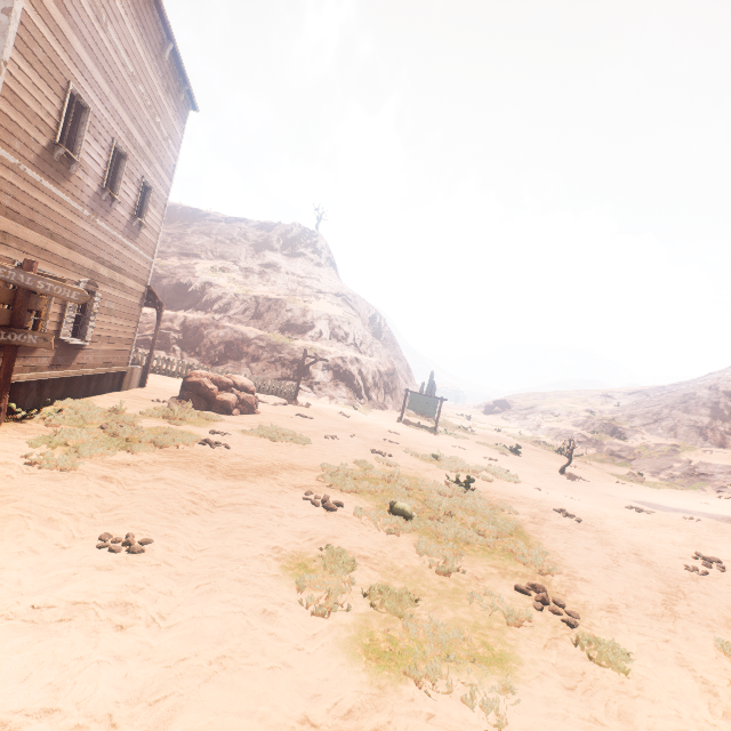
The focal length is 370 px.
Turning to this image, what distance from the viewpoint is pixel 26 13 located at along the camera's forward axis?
20.2 ft

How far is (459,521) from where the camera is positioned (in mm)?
8047

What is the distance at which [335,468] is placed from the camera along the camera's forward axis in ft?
31.2

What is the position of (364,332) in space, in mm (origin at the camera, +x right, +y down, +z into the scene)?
(-51, -2903, 32594)

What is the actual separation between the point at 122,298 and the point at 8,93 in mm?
6520

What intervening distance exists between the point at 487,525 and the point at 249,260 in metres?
43.1

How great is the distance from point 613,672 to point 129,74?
49.8 ft

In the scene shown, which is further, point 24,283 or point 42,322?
point 42,322

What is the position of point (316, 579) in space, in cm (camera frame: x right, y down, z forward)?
(-63, 278, 474)

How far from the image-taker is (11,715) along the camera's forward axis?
96.9 inches

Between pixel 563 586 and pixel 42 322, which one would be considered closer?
pixel 563 586

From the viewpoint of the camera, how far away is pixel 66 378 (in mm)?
9961

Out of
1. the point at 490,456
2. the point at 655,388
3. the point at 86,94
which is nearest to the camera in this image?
the point at 86,94

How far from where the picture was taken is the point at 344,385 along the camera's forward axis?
82.6ft

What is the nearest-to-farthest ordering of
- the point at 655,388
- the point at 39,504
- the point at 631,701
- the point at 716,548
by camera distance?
the point at 631,701
the point at 39,504
the point at 716,548
the point at 655,388

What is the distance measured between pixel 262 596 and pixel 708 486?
954 inches

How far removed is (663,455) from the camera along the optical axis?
2411cm

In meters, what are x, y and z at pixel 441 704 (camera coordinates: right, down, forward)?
(0.68, 3.03, 3.28)

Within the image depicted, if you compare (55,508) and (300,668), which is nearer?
(300,668)

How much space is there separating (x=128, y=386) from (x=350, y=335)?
743 inches

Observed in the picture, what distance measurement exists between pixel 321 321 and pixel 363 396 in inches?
300

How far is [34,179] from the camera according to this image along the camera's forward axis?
23.4 feet

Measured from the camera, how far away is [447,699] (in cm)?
336
